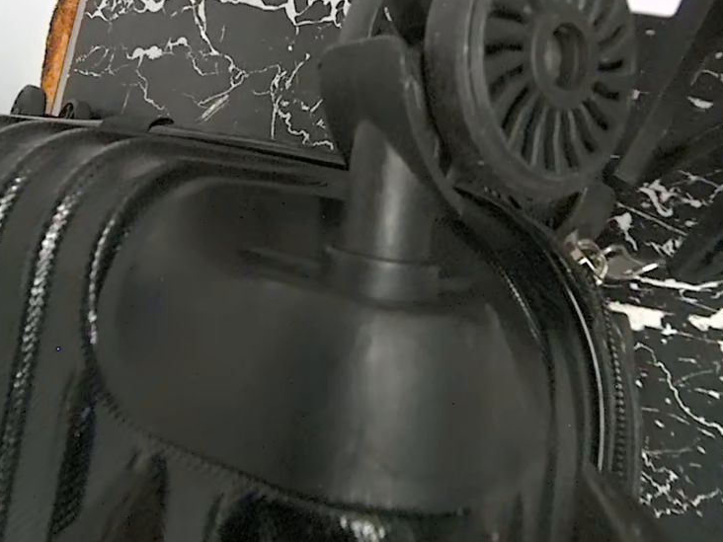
For the log: distance between point (53, 304) and point (681, 494), in centimeters? Just the number. -> 23.4
am i right that point (53, 304) is further from camera than point (240, 63)
(Y/N) -> N
Please verify whether the lens is less than 24 cm from point (565, 518). (Y/N) -> Y
In this picture, how far from the camera is point (99, 182), in centimeters? Just the number. -> 14.3
Depth to point (32, 341), please. Answer in centimeters. Just the number. -> 14.3
